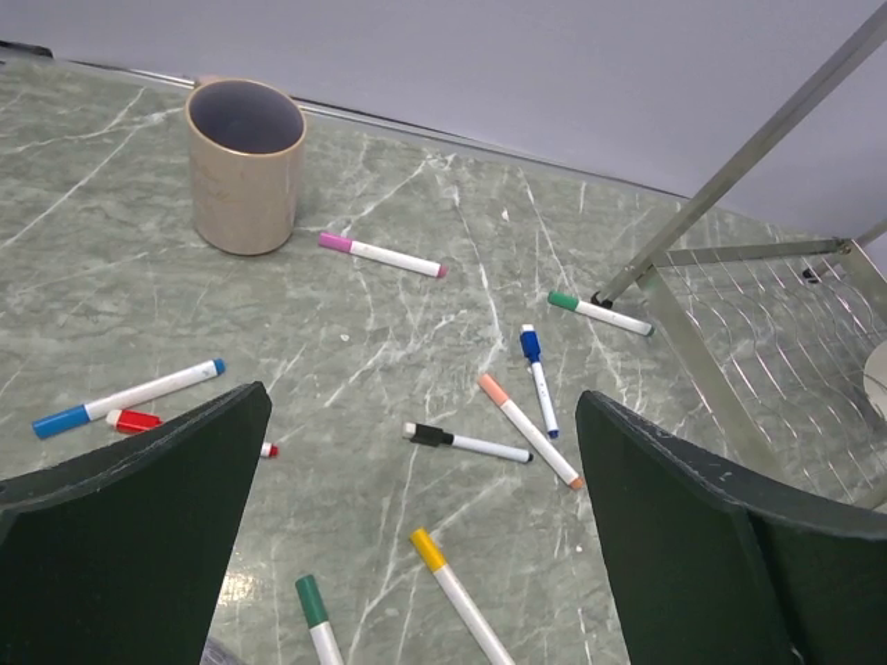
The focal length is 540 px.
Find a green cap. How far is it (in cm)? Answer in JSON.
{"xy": [309, 595], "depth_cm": 34.5}
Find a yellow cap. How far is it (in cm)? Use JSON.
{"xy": [430, 553], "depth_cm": 38.3}
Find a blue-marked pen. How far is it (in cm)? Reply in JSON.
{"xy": [531, 347], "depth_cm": 50.9}
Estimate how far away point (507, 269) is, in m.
0.567
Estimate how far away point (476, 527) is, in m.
0.411
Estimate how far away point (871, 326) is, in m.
0.731
